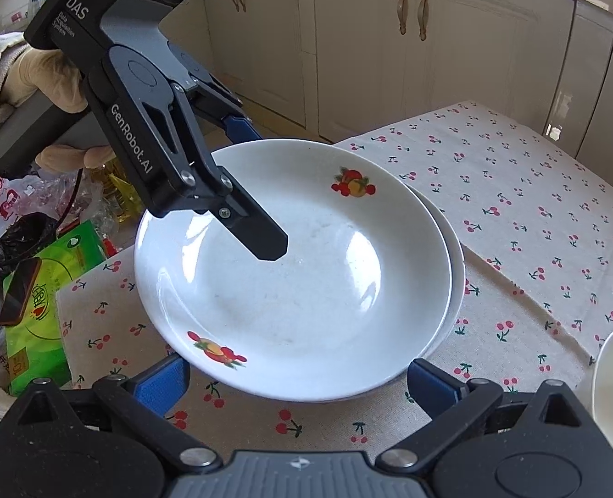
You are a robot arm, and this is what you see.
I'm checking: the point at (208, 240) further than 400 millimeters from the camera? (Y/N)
N
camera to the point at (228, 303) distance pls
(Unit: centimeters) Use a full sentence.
The point at (228, 303) appears at a camera distance of 15.9 centimeters.
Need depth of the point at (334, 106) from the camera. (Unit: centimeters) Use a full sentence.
Relative to the camera, the point at (334, 106) sits at a depth of 107.8 centimeters.
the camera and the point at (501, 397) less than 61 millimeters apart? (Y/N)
N
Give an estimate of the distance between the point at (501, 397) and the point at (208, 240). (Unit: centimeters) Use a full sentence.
The point at (208, 240) lies at a distance from the point at (501, 397) of about 15.3 centimeters.
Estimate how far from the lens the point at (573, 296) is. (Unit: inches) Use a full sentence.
Seen from the camera, the point at (573, 296) lies at a depth of 8.4 inches.
